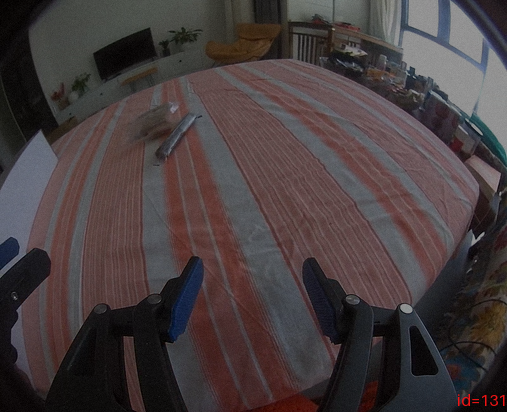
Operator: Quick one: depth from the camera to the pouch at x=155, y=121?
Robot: Approximately 24.5 cm
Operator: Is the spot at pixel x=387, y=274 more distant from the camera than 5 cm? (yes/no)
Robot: Yes
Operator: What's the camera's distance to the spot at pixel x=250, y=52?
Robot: Approximately 139.0 cm
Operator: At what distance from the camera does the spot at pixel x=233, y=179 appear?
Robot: Approximately 18.8 cm
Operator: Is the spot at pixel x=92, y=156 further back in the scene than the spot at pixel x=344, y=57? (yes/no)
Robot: No
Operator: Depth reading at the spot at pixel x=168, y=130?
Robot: Approximately 26.1 cm
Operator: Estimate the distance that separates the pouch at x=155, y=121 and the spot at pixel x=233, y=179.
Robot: Approximately 17.1 cm
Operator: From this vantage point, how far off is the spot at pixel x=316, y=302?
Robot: Approximately 8.7 cm
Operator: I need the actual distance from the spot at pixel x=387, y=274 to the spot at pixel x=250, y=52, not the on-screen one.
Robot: Approximately 198.8 cm
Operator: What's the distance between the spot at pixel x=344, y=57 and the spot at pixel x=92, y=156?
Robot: Approximately 95.3 cm
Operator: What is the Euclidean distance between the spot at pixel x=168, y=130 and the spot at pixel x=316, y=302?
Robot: Approximately 28.9 cm
